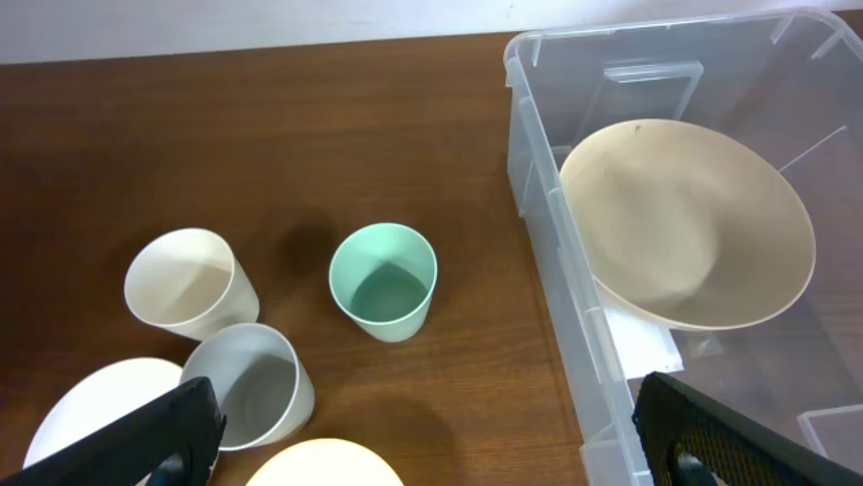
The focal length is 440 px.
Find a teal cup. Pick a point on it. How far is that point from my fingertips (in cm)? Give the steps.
Where the fingertips would meet: at (427, 399), depth ≈ 9.5 cm
Teal cup: at (384, 262), depth ≈ 36.9 cm
Ahead = object depth − fingertip depth = 36.9 − 9.5 = 27.4 cm
Right of the fingertips ≈ -3.9 cm
Down from the fingertips ≈ -1.9 cm
Total distance = √(ahead² + right² + down²) = √(27.4² + (-3.9)² + (-1.9)²) = 27.7 cm
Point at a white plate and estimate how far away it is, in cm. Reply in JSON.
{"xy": [139, 378], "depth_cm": 32.6}
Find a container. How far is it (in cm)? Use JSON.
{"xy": [753, 74], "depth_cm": 40.2}
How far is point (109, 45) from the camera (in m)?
0.545
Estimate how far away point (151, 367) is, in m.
0.322
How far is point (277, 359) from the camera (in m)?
0.342
